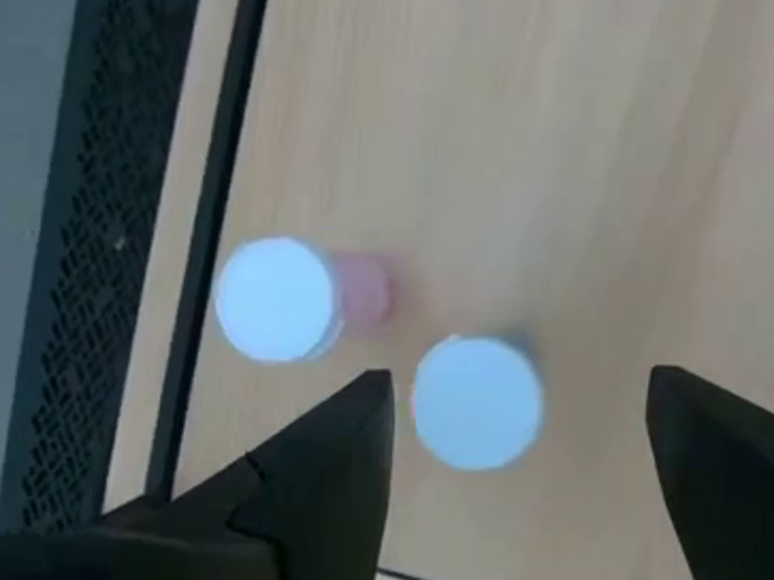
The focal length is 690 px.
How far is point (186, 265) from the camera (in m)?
0.23
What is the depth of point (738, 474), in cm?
7.7
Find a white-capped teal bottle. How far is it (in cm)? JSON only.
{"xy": [474, 401], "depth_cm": 13.8}
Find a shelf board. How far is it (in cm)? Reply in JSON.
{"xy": [621, 103], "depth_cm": 19.2}
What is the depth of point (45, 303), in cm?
56.4
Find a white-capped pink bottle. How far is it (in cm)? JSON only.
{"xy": [280, 299], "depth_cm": 14.3}
